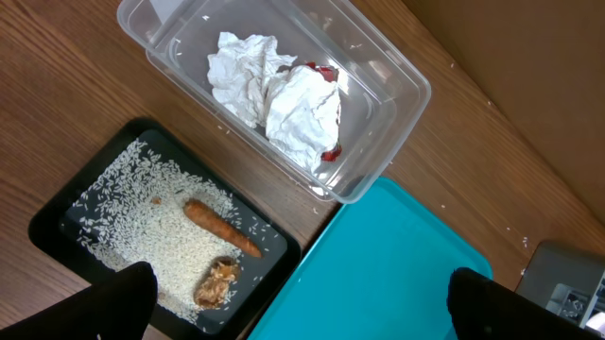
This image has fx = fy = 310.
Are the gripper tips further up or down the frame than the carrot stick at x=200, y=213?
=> In the frame, the gripper tips appear further down.
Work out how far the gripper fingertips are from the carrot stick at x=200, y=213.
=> Distance is 31.6 centimetres.
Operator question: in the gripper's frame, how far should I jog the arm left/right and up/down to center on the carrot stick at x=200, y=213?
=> It's 12.9 centimetres to the left and 14.5 centimetres down in the gripper's frame.
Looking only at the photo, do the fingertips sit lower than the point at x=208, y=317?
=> No.
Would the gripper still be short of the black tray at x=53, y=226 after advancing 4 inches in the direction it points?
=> yes
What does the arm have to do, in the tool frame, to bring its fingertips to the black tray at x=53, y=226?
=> Measured from the fingertips in the gripper's own frame, the black tray at x=53, y=226 lies 29.9 centimetres to the left, 14.6 centimetres down and 22.5 centimetres forward.
